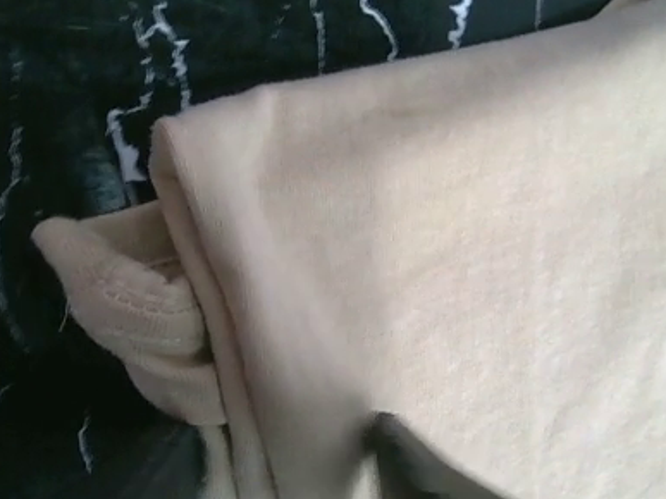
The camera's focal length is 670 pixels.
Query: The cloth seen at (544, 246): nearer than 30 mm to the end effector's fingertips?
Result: No.
